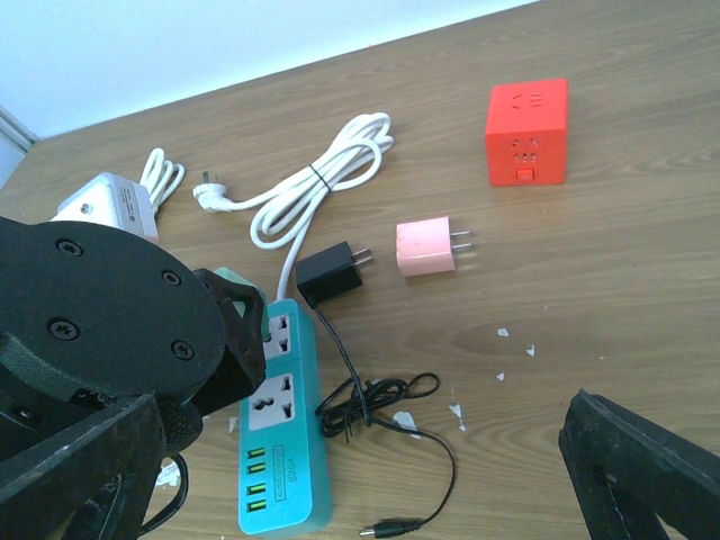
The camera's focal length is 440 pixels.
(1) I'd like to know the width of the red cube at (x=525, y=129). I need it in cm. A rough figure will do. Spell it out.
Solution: six centimetres
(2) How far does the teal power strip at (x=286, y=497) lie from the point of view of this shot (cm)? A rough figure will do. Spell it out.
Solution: twenty-six centimetres
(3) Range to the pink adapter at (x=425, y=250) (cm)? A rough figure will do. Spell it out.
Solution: thirty-three centimetres
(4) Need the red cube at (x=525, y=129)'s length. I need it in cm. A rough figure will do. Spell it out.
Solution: eight centimetres
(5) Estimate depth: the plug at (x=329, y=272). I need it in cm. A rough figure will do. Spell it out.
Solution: thirty-five centimetres
